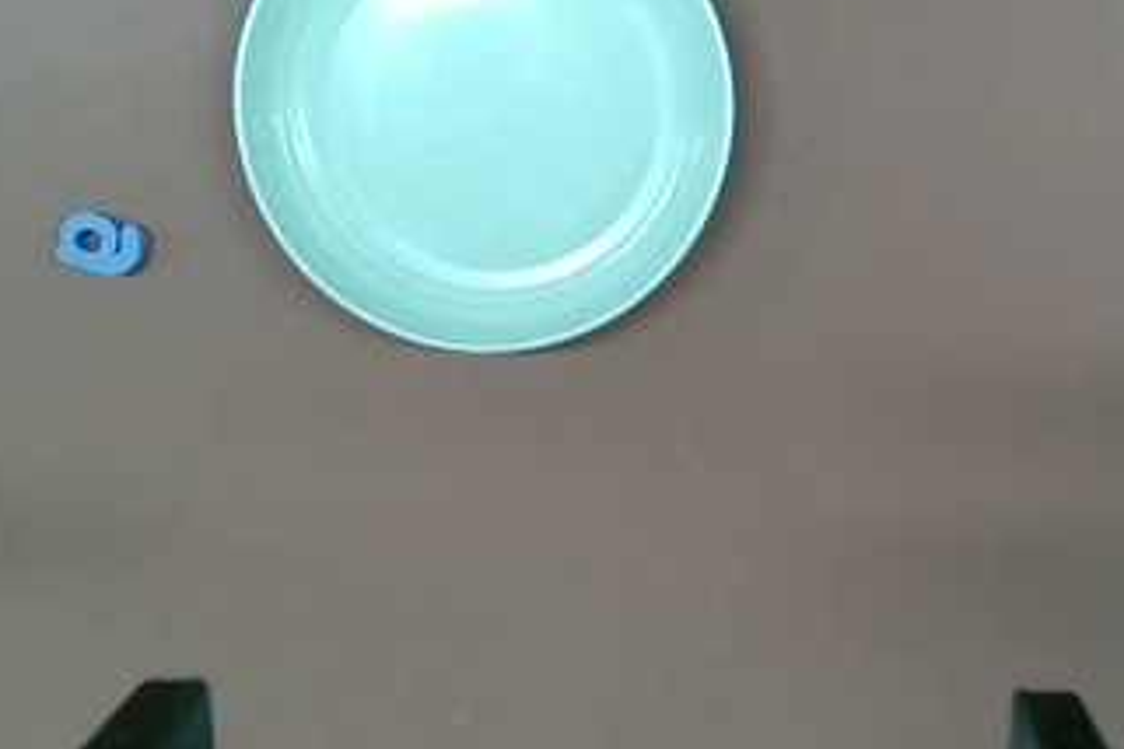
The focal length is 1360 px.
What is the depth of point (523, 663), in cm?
59.3
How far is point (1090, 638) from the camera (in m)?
0.596
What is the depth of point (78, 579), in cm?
58.7
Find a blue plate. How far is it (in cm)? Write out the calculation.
Location: (481, 54)
Opposite edges: (236, 103), (733, 103)
Size in the image = 733 - 236 = 497 px
Actual size: about 19.9 cm
Distance from the camera = focal length * actual size / size in the image = 1360 * 19.9 / 497 = 54.5 cm
